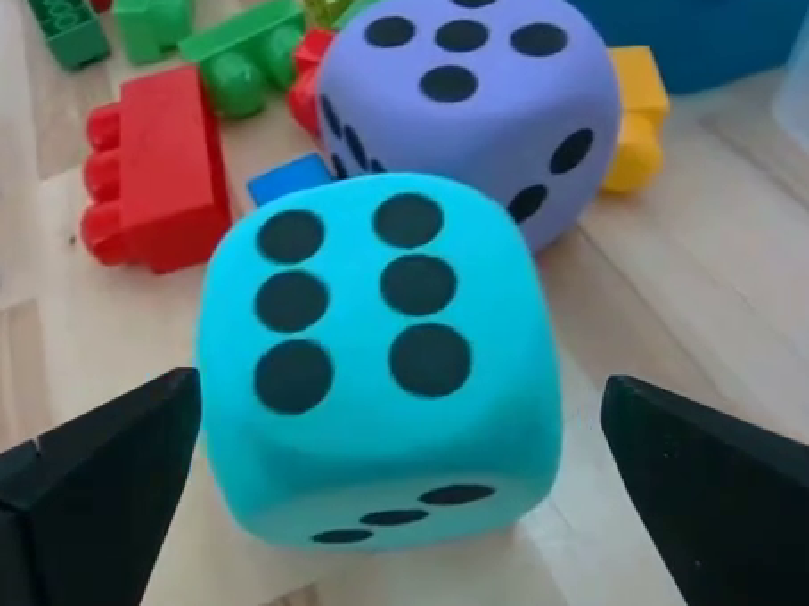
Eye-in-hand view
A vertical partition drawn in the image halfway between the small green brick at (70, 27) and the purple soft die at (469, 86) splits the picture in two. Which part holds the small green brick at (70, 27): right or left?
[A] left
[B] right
[A] left

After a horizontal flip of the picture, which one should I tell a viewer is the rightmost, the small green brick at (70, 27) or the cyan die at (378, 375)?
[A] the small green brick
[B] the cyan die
[A] the small green brick

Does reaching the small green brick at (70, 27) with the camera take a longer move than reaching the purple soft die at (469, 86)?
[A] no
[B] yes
[B] yes

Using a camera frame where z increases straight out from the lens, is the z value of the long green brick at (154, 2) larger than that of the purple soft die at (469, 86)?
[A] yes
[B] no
[A] yes

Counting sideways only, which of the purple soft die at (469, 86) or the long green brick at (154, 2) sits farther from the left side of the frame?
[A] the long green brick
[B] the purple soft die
[B] the purple soft die

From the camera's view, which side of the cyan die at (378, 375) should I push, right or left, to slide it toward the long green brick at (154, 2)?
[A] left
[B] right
[B] right

